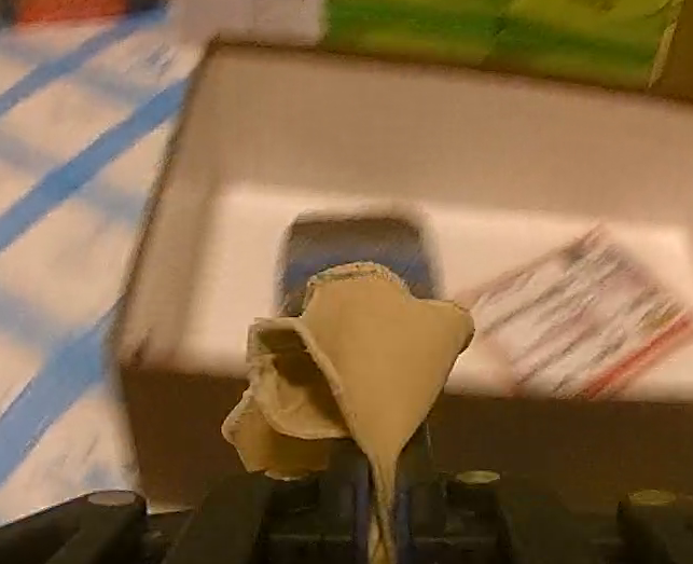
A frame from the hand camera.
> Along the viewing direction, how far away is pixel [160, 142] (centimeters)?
56.6 cm
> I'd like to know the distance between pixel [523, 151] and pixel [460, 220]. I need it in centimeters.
6.4 cm
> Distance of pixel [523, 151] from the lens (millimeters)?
503 mm
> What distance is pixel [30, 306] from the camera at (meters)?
0.445 m
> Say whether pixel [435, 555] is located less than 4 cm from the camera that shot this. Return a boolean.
false
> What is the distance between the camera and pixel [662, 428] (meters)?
0.307 m
